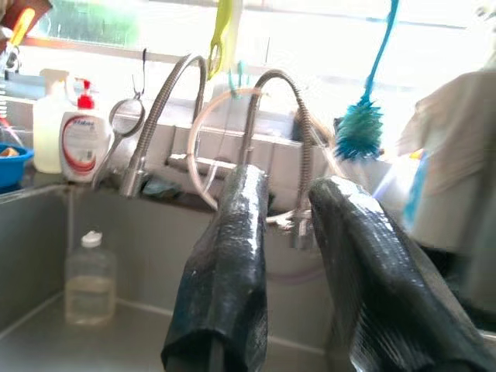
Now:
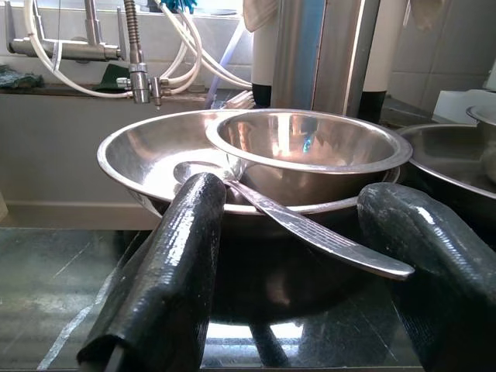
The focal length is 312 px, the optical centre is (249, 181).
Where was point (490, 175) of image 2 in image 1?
out of view
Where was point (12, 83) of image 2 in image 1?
[158, 193]
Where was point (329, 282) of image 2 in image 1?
out of view
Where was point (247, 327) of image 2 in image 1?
out of view
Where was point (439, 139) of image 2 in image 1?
out of view
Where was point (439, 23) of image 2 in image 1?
out of view
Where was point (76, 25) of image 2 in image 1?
[226, 147]
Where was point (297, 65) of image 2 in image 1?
out of view
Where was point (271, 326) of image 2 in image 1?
out of view
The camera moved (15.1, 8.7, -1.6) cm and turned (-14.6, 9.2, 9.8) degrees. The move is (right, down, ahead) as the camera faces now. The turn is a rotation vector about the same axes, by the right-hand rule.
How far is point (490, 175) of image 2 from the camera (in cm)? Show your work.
Same point in image 1: out of view, so can't triangulate
Estimated depth ≈ 23.0 cm
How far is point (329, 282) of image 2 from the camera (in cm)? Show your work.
Same point in image 1: out of view, so can't triangulate
Estimated depth ≈ 14.0 cm
